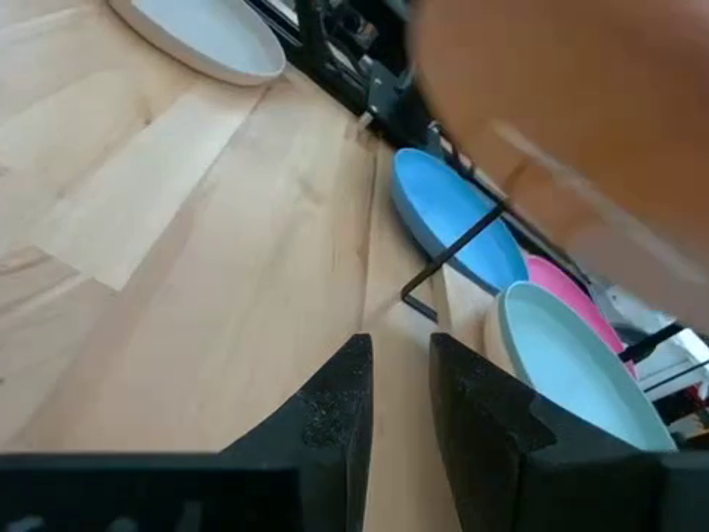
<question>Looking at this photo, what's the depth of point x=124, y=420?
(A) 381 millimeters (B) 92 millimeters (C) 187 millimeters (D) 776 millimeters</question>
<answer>(C) 187 millimeters</answer>
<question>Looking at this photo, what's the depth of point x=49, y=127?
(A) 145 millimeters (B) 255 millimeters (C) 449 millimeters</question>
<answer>(B) 255 millimeters</answer>
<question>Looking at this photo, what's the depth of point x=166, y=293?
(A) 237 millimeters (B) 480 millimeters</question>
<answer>(A) 237 millimeters</answer>
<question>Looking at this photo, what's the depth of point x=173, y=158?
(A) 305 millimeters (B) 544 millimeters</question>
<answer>(A) 305 millimeters</answer>
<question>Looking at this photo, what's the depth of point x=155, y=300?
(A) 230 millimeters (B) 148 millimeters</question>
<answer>(A) 230 millimeters</answer>
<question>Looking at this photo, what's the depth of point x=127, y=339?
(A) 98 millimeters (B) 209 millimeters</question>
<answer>(B) 209 millimeters</answer>
